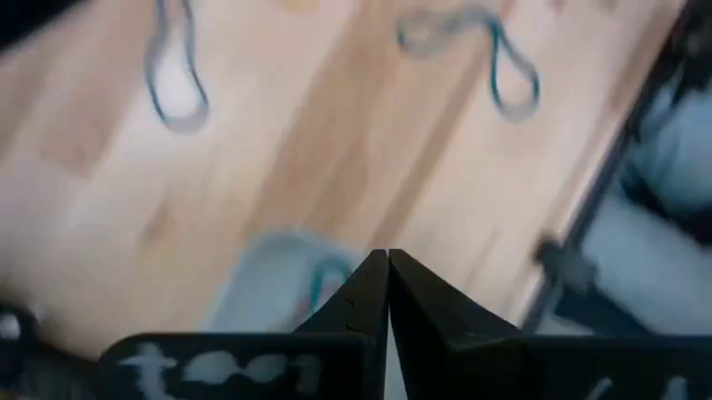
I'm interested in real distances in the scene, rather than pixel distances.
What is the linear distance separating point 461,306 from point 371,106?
0.20 m

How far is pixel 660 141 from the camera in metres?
0.31

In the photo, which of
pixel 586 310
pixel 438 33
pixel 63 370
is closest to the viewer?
pixel 63 370

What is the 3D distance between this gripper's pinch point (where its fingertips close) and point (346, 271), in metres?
0.15

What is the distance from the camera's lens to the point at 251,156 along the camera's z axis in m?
0.24

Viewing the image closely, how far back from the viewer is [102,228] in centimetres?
22.2

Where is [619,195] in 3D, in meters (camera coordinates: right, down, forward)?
(0.227, -0.007, 0.311)

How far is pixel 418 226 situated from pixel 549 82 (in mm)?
156

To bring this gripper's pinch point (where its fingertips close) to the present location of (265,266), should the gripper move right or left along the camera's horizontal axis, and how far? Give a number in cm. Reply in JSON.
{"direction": "left", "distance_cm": 7.3}

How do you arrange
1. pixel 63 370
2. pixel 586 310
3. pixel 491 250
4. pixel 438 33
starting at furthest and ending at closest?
pixel 586 310 > pixel 491 250 > pixel 438 33 > pixel 63 370

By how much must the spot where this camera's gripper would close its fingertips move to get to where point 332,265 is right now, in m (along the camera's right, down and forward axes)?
(-0.029, 0.024, 0.143)

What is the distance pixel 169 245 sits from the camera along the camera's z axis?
0.23 meters

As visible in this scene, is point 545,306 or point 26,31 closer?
point 26,31

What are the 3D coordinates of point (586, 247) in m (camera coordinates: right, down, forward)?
(0.195, 0.037, 0.304)

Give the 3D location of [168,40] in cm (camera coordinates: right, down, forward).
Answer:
(-11.9, -10.2, 22.3)

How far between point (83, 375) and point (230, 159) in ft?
0.51

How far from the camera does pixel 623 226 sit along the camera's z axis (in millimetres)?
310

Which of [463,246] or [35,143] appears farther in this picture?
[463,246]

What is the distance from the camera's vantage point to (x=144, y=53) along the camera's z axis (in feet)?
0.72

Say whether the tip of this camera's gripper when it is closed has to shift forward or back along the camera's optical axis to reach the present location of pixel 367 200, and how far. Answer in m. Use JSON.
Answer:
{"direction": "forward", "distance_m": 0.148}

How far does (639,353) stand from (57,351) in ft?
0.94

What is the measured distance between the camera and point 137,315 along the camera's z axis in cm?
22.9

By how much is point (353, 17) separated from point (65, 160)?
0.669ft

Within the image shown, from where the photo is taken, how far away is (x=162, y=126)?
0.23m

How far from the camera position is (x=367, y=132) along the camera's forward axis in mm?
255

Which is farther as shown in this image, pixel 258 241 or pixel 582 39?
pixel 582 39

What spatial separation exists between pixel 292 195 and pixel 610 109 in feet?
0.89
